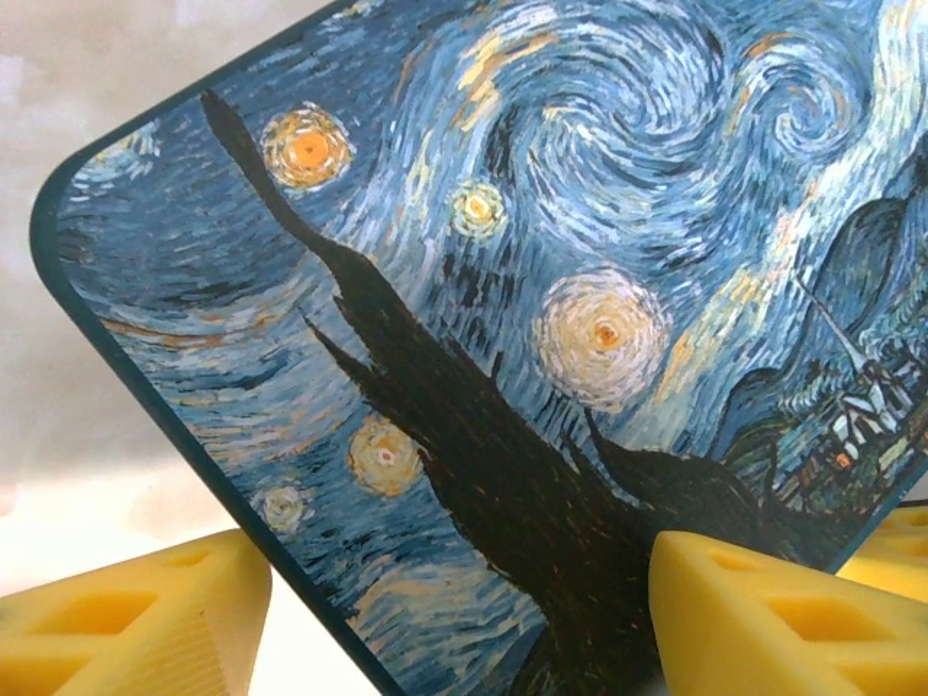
> If the end effector wanted to touch the Starry Night box near (490, 293), how should it shift along each of its own axes?
5 mm right, 42 mm up and 14 mm forward.
